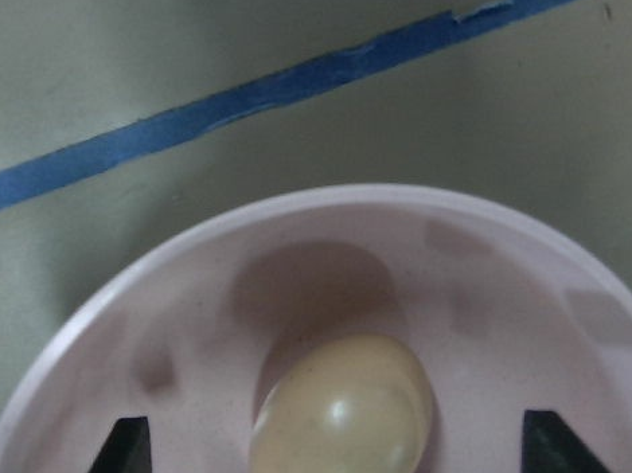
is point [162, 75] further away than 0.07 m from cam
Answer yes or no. yes
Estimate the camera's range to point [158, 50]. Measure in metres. 0.17 m
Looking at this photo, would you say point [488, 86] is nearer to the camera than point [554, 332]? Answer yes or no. no
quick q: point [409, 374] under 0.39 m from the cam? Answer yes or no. yes
